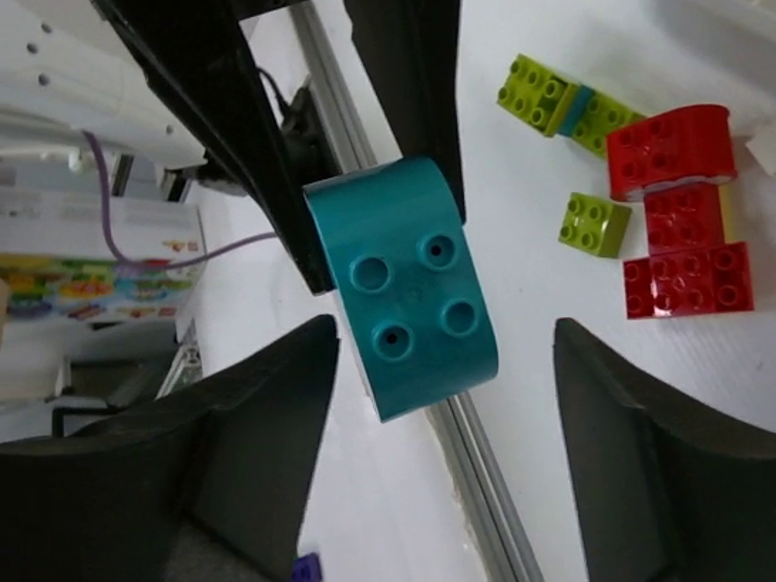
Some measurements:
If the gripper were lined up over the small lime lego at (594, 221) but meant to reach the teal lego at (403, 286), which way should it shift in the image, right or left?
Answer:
left
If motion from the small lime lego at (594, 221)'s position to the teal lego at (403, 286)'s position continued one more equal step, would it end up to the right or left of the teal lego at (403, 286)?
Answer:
left
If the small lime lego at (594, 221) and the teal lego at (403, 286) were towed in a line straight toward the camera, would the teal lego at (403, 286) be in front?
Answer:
yes
